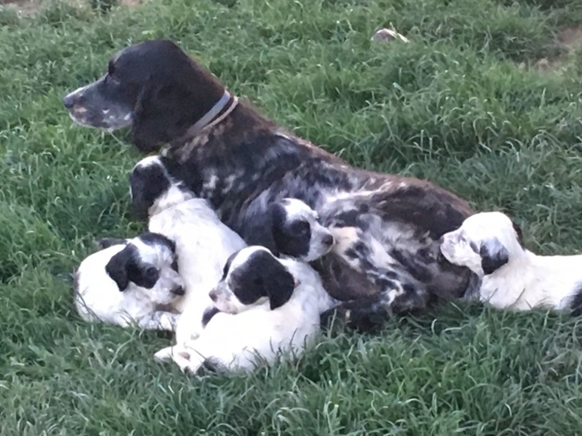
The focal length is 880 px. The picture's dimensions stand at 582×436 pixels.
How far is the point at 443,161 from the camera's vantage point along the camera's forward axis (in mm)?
4586

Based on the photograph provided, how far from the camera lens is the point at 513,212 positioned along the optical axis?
4.16m

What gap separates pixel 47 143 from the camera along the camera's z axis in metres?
4.90

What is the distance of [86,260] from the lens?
12.3 feet

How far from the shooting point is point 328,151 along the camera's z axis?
4.64m

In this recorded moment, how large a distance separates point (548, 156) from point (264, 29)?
7.88 ft

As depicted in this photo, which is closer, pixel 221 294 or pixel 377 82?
pixel 221 294

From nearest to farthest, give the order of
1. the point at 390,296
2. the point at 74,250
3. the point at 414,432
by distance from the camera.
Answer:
the point at 414,432, the point at 390,296, the point at 74,250

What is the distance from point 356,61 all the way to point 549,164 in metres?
1.59

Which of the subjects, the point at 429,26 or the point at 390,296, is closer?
the point at 390,296

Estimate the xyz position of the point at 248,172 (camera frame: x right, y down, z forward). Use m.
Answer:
(-0.18, -0.20, 3.77)

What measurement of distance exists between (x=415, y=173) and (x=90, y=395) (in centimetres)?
211

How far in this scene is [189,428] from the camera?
292cm

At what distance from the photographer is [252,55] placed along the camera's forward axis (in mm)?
5727

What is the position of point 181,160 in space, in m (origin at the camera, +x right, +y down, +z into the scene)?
(-0.48, -0.25, 3.85)

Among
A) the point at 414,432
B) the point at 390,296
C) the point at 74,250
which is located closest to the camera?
the point at 414,432

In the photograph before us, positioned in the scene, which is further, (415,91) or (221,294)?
(415,91)

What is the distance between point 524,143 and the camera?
459 cm

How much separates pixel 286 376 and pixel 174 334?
61 centimetres

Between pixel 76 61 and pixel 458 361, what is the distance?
3721 millimetres

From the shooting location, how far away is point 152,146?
3.83 metres

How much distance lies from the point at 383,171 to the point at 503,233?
51.5 inches

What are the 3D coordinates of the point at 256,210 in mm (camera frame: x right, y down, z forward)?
(-144, -32, 3686)
